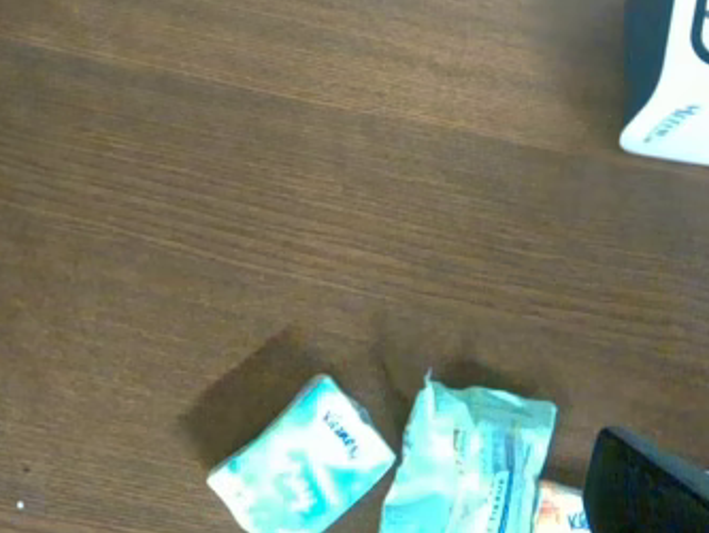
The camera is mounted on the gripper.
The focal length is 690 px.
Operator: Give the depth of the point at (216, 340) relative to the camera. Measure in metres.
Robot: approximately 0.359 metres
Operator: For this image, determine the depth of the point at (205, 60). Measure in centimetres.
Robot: approximately 39.7 centimetres
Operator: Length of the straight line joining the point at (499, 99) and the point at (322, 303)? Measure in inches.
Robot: approximately 6.5 inches
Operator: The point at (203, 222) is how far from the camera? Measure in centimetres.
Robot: approximately 37.3 centimetres
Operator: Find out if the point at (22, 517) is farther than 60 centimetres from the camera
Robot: no
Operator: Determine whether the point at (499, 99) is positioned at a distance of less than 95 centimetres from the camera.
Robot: yes
